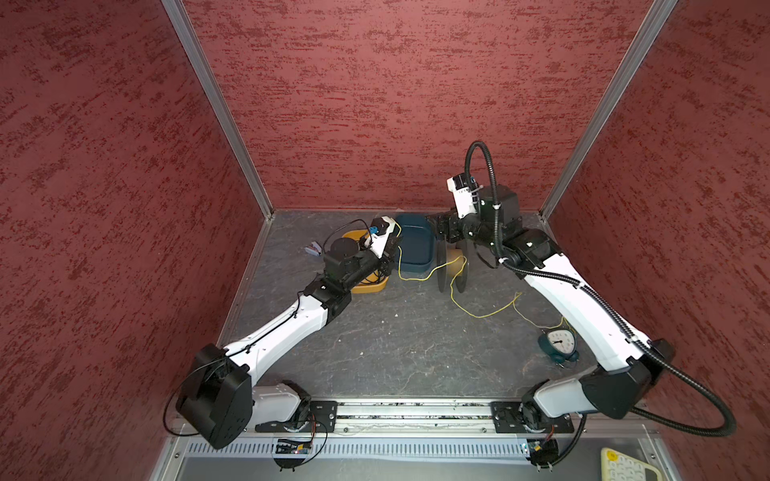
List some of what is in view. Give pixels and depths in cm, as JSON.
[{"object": "yellow white calculator", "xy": [615, 465], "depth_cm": 67.7}]
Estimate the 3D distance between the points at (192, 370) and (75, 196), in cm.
38.8
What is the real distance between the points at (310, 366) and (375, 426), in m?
0.25
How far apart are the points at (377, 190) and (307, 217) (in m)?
0.32
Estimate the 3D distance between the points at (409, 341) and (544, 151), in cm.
81.5
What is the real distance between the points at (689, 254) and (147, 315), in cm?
124.9
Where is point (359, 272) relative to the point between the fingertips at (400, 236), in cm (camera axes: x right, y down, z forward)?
-9.3, 8.2, -10.3
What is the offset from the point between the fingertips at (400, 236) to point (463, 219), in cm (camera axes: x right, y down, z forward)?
13.3, -3.5, -13.2
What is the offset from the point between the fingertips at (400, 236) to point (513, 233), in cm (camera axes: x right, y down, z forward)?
20.6, -0.5, -21.8
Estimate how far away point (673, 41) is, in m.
0.70
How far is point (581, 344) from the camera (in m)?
0.89
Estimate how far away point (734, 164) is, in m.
0.57
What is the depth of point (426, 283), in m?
1.01
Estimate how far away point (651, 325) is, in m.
0.76
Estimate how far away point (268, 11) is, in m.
0.73
